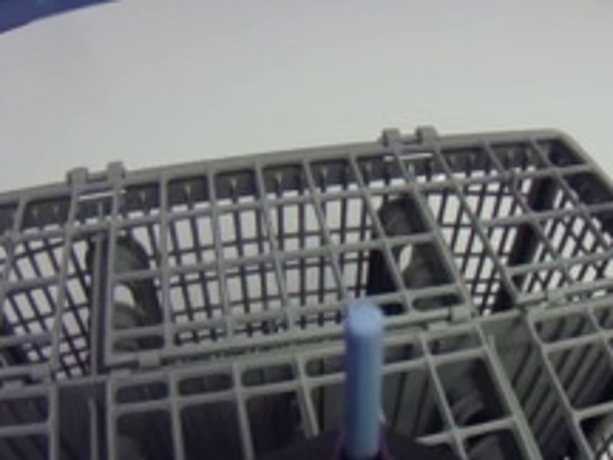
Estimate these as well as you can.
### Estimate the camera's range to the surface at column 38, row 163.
395 millimeters

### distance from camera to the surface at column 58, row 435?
128 millimeters

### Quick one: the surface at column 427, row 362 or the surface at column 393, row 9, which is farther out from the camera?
the surface at column 393, row 9

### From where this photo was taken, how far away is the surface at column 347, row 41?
506 millimeters

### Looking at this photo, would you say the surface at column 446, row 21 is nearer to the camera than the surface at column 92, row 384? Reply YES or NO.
NO

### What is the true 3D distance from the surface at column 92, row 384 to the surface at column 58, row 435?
15 millimeters

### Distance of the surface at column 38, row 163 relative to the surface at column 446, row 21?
358 millimeters

